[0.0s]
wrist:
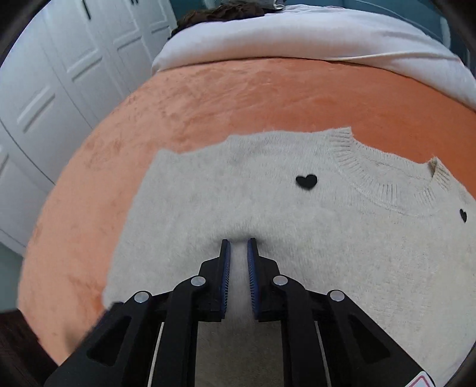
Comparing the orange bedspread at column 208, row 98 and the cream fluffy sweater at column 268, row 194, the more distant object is the orange bedspread.
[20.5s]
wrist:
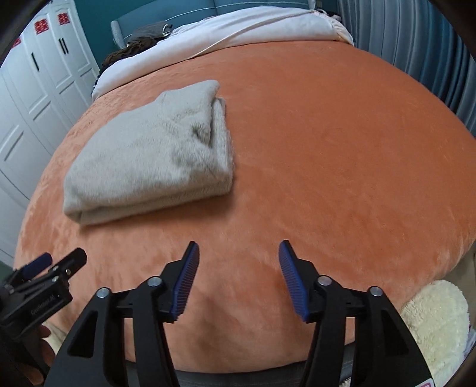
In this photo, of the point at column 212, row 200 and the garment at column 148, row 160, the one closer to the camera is the garment at column 148, row 160.
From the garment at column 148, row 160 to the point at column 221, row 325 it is 17.1 cm.
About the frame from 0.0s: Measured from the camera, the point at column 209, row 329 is 10.0 cm away.
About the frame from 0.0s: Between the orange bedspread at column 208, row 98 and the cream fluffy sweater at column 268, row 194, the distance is 24.5 cm.
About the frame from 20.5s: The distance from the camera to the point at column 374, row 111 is 26.2 cm.
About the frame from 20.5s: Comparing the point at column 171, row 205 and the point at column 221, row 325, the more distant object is the point at column 171, row 205.
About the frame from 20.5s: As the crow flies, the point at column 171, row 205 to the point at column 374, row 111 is 39.6 cm.
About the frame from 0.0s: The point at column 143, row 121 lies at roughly 30.1 cm from the camera.
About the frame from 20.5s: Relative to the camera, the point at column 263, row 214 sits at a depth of 18.0 cm.
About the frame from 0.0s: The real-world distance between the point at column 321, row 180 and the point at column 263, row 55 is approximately 48.8 cm.
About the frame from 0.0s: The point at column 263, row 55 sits 41.4 cm from the camera.
